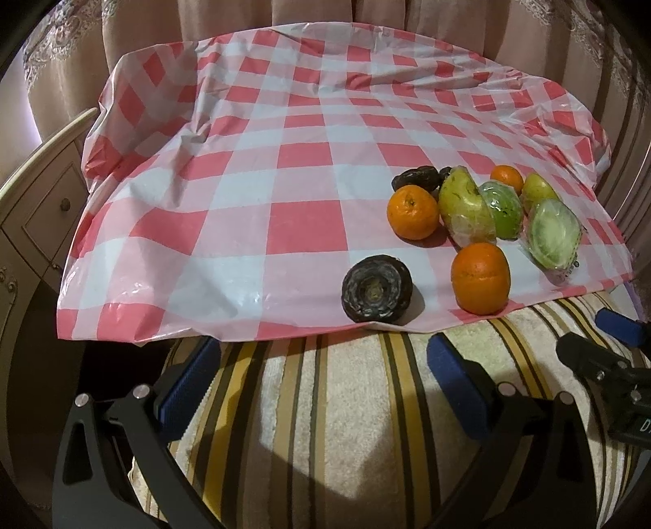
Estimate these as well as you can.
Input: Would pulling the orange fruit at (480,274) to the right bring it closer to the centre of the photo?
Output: no
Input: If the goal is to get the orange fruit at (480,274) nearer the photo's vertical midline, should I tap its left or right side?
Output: right
